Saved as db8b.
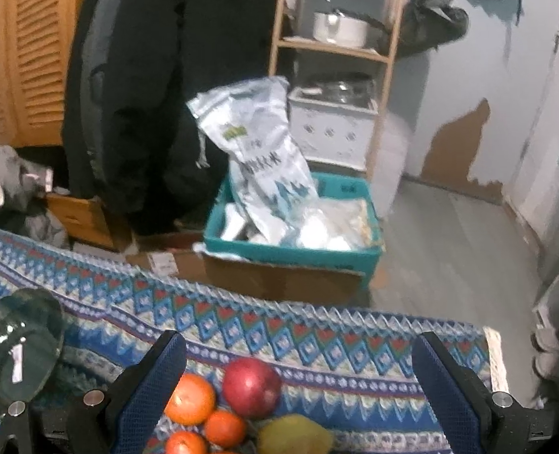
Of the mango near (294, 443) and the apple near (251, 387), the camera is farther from the apple.
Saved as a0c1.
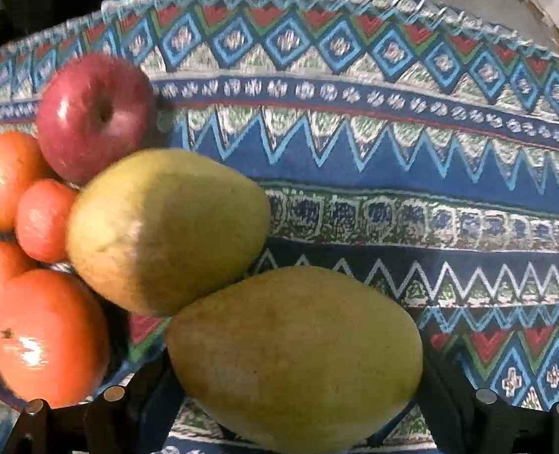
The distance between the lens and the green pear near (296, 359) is 8 centimeters.
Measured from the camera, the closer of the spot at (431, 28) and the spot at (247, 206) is the spot at (247, 206).
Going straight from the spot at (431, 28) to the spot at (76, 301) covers 27 centimeters.
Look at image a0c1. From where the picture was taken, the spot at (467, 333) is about 13 centimeters away.
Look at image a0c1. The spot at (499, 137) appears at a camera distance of 15 centimeters.
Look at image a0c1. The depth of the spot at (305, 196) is 16 centimeters.
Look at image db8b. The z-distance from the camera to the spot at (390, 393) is 34 centimeters.
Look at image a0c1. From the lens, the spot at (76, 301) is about 11 centimeters away.
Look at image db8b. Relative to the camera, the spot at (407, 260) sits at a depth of 109 centimeters.
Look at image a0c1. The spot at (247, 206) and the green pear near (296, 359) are 6 centimeters apart.
